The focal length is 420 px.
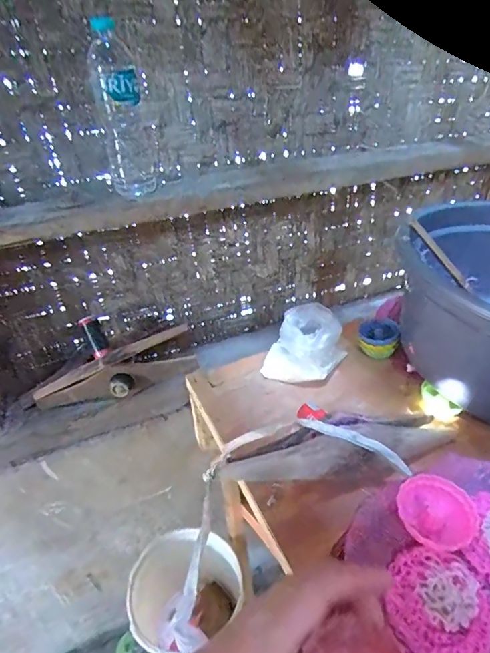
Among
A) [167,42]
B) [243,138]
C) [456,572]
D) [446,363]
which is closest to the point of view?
[456,572]

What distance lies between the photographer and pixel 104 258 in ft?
2.500

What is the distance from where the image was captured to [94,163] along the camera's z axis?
683mm

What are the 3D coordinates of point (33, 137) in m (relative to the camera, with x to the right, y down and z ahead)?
(-0.333, -0.298, 0.657)

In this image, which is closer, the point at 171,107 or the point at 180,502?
the point at 171,107

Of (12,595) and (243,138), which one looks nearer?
(243,138)

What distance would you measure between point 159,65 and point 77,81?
12.7 cm

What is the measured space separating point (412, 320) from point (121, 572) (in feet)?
3.022

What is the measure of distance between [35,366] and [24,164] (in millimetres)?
371

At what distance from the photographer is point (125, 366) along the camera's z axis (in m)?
0.771

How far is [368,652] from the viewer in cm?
24.1

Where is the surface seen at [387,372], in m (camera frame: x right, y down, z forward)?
(0.220, 0.072, 0.645)

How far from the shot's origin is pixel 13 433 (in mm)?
757

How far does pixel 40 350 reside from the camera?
2.629ft

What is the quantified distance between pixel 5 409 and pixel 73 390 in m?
0.128

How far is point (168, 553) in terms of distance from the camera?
35.12 inches

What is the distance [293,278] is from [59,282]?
477mm

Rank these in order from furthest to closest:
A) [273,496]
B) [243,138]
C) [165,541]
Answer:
[165,541] → [243,138] → [273,496]

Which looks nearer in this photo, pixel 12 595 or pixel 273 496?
pixel 273 496

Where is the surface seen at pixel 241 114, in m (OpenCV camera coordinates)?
(-0.006, -0.371, 0.730)

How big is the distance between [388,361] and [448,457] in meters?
0.266

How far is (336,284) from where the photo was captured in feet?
3.244

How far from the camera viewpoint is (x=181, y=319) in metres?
0.877
